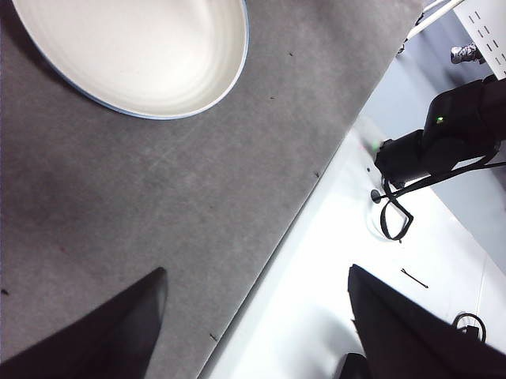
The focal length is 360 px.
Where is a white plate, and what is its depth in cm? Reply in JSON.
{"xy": [164, 59], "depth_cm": 35.4}
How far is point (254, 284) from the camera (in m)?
0.350
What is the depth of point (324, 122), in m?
0.466
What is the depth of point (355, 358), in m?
0.390
